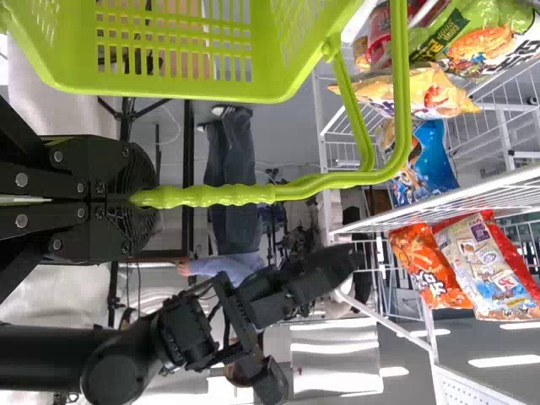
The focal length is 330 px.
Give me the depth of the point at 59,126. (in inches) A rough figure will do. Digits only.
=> 41
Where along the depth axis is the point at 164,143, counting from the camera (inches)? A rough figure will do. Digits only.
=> 92
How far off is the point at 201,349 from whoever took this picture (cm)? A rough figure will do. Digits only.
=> 42
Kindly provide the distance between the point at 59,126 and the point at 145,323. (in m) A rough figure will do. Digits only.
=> 0.88
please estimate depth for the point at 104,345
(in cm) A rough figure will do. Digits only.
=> 40
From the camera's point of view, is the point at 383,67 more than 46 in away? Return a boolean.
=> false
